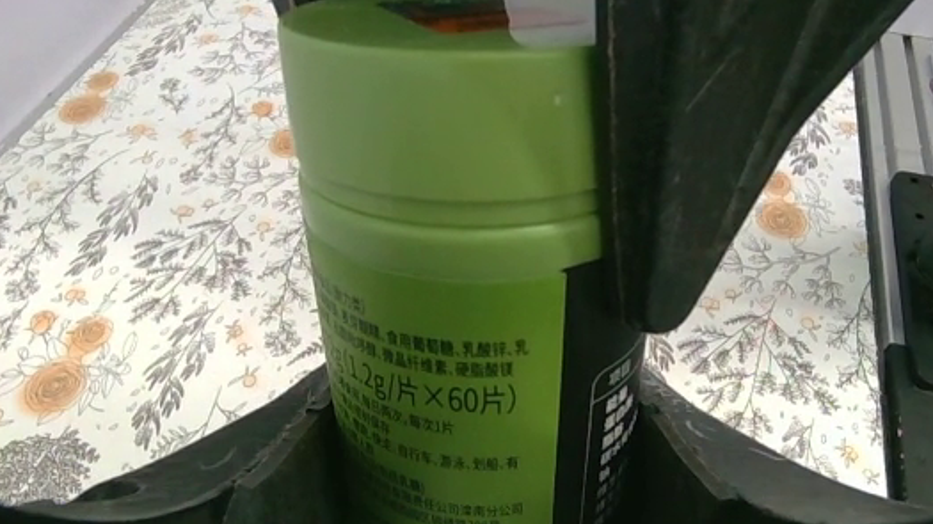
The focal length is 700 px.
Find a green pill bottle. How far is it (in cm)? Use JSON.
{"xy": [482, 361], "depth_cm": 8.4}
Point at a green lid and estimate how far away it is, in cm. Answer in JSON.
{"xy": [439, 103], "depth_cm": 6.8}
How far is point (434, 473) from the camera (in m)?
0.094
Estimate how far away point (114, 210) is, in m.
0.543
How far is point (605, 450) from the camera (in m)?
0.099
